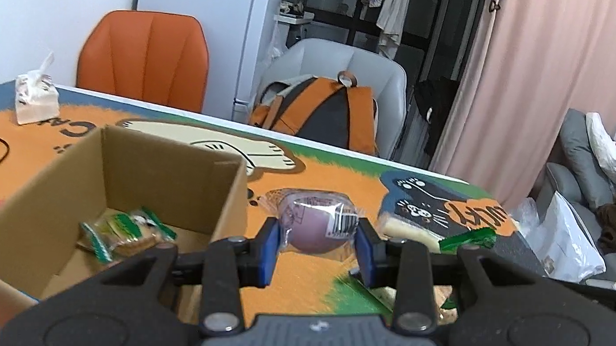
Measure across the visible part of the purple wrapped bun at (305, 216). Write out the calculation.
True size ~ 3.1 cm
Edges: (299, 253), (311, 189)
Apparent size = sqrt((311 - 299)**2 + (253 - 189)**2) = 65 px
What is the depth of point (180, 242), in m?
0.301
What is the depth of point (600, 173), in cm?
148.9
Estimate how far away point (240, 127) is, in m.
0.628
